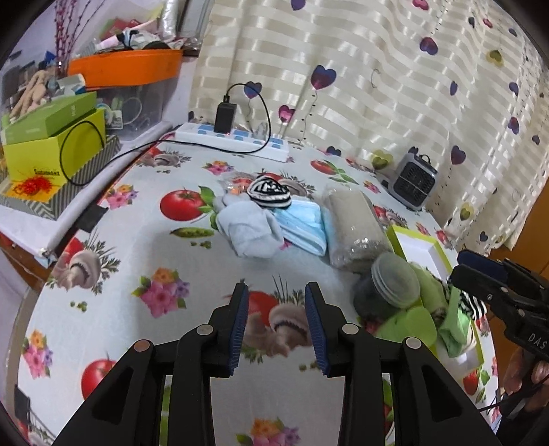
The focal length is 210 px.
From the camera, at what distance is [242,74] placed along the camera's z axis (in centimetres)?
42.3

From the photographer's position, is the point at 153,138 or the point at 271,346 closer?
the point at 271,346

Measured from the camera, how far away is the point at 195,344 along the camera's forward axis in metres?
0.066

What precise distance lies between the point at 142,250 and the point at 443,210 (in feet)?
2.705

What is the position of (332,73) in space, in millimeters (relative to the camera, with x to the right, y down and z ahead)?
(137, -358, 404)

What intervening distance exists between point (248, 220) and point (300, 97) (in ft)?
1.337

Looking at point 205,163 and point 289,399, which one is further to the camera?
point 205,163

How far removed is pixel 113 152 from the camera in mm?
324

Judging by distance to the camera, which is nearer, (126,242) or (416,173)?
(126,242)

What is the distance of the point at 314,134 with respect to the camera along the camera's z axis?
1.802 feet

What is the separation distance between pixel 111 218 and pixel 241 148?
29.6 cm

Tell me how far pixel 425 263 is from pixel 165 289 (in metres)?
0.435

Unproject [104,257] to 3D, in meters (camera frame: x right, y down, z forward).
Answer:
(-0.195, 0.036, 0.186)

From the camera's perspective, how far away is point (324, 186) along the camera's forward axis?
16.82 inches

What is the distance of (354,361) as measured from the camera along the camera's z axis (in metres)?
0.057

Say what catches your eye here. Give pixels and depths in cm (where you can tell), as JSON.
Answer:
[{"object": "black-and-white striped sock ball", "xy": [270, 192], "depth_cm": 27.1}, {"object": "lime-edged box", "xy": [420, 246], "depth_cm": 36.3}, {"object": "counter", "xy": [137, 241], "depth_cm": 21.7}, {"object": "green cloths", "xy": [432, 300], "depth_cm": 20.8}, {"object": "grey-lidded jar", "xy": [394, 282], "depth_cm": 19.7}, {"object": "clear-wrapped beige roll", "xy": [355, 228]}]

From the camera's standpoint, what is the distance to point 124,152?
1.139 ft

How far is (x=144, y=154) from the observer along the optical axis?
352 mm
